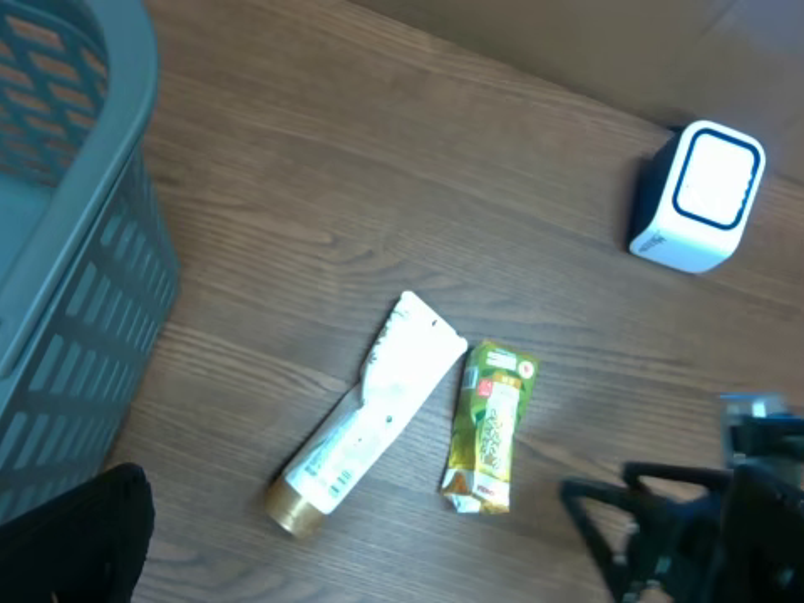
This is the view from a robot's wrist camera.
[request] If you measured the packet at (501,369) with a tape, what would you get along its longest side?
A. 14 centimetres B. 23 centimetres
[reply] A
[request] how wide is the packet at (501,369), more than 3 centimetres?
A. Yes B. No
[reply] A
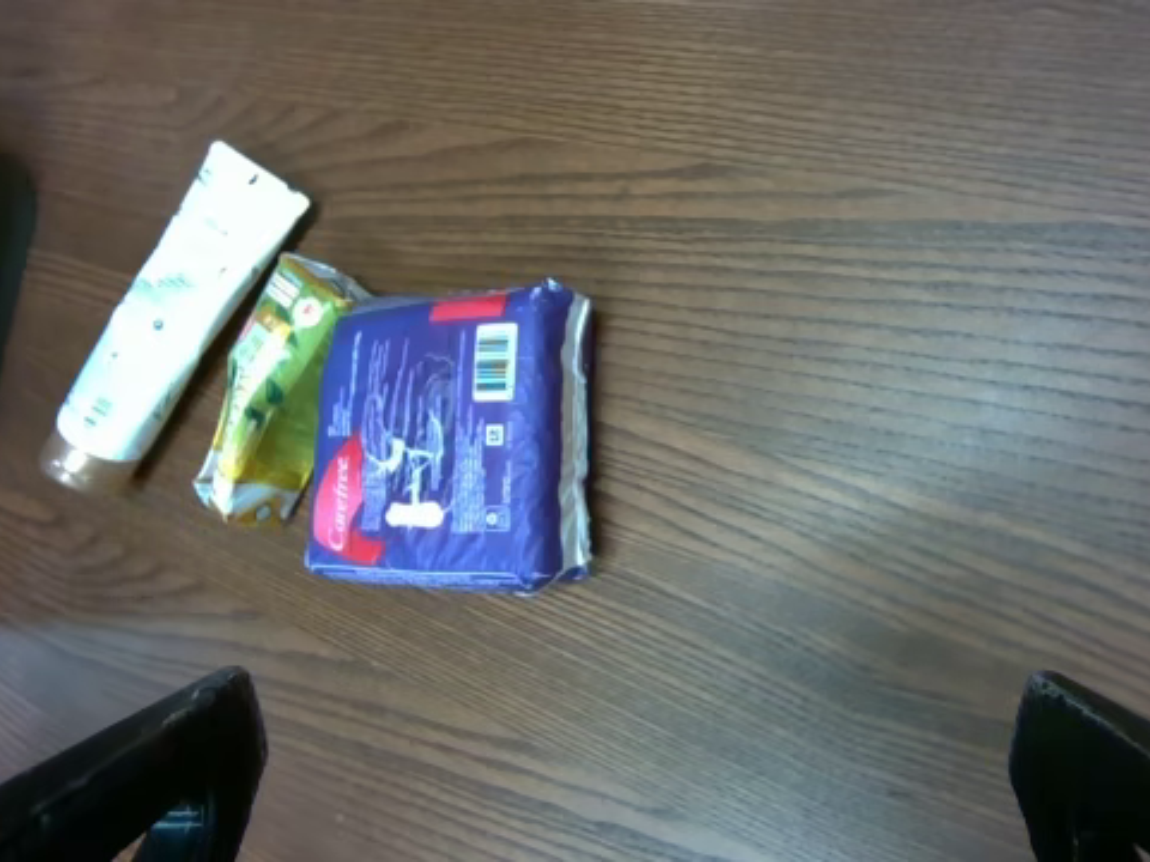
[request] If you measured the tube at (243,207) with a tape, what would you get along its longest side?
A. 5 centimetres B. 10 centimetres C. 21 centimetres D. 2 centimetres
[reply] C
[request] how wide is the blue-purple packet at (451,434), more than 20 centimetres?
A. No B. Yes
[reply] A
